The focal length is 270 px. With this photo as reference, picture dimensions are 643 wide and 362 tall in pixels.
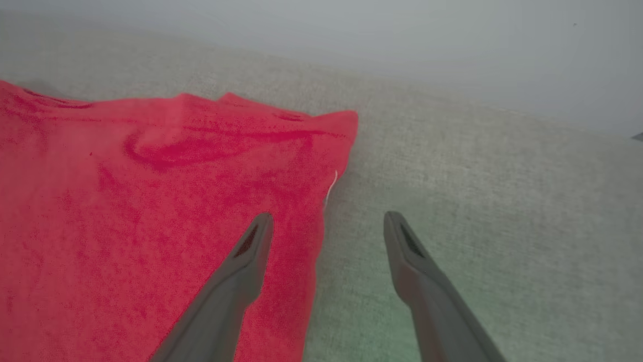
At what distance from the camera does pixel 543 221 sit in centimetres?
15.9

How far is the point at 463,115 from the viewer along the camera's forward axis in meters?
0.189

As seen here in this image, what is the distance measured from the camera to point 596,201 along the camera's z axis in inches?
6.44

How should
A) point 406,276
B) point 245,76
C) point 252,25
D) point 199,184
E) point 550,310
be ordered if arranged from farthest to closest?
1. point 252,25
2. point 245,76
3. point 199,184
4. point 550,310
5. point 406,276

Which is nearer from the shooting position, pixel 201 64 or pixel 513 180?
pixel 513 180

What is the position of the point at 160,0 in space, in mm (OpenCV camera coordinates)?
(-167, -187, 270)

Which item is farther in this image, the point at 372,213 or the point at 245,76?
the point at 245,76

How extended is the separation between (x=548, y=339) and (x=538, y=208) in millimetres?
70

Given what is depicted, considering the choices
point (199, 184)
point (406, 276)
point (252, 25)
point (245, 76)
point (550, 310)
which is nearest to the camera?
point (406, 276)

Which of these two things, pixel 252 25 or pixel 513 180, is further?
pixel 252 25

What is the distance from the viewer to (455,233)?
15.7 centimetres

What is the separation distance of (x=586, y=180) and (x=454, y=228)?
0.098 meters

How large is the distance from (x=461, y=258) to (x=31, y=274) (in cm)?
25.6

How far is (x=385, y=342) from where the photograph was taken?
13.9 cm

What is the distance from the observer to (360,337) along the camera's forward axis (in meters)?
0.140

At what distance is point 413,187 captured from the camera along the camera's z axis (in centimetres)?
16.7

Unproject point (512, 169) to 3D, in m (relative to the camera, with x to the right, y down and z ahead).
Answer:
(0.121, -0.007, 0.171)

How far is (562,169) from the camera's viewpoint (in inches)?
6.72

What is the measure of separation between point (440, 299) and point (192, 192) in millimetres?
162

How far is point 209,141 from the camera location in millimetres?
198

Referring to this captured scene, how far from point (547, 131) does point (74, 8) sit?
1.573 feet

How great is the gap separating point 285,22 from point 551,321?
1.019 feet

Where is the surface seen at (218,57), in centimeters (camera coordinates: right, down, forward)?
(-9.4, -11.2, 24.3)
